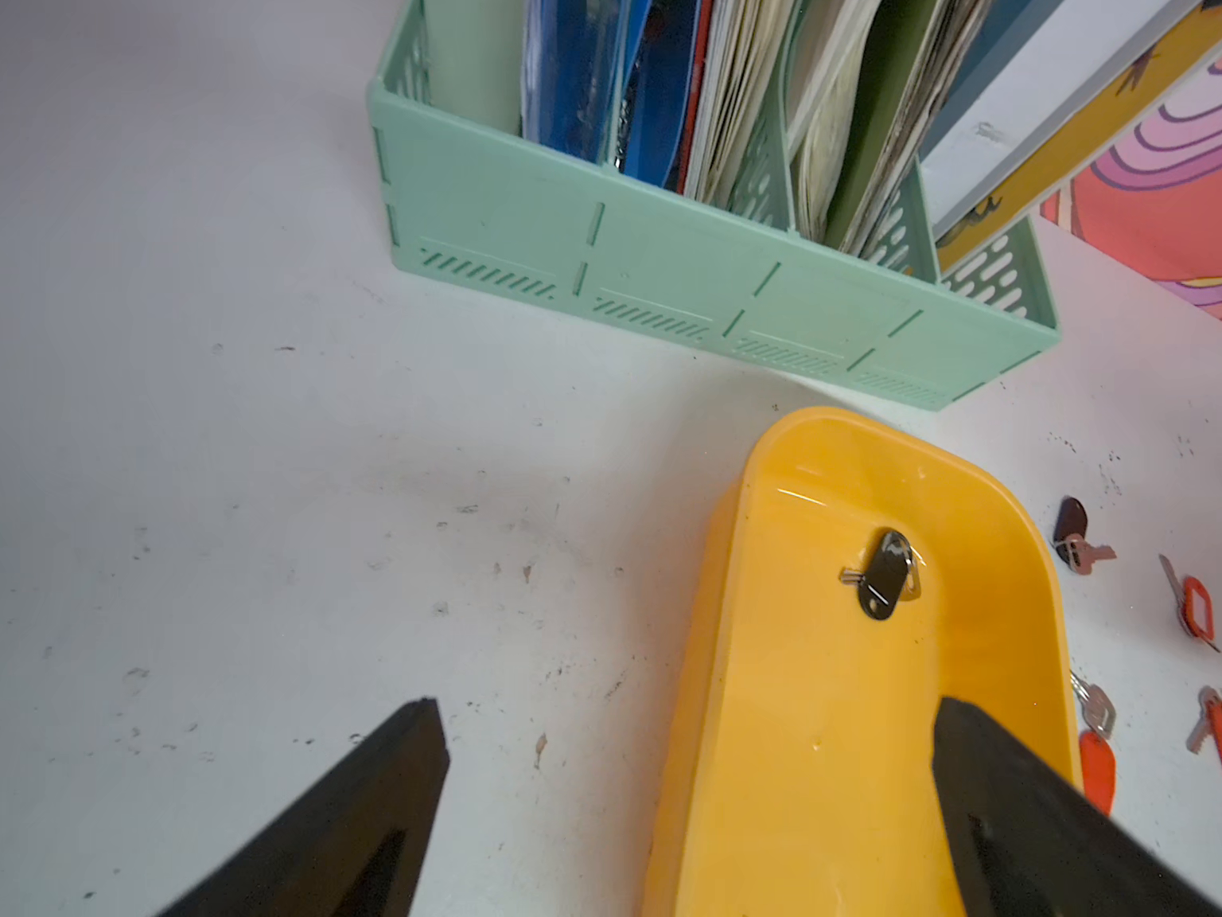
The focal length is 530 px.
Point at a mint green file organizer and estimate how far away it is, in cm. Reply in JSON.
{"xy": [519, 222], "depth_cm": 22.1}
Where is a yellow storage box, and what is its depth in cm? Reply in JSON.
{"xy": [801, 815], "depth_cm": 23.0}
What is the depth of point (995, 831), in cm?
7.8
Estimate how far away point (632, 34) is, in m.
0.205
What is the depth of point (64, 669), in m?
0.166
